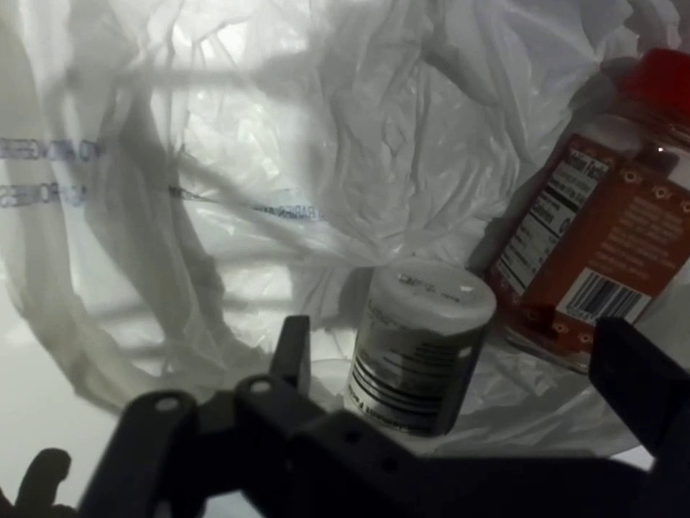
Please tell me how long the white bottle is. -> approx. 64 mm
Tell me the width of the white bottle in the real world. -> approx. 44 mm
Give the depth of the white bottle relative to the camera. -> approx. 177 mm
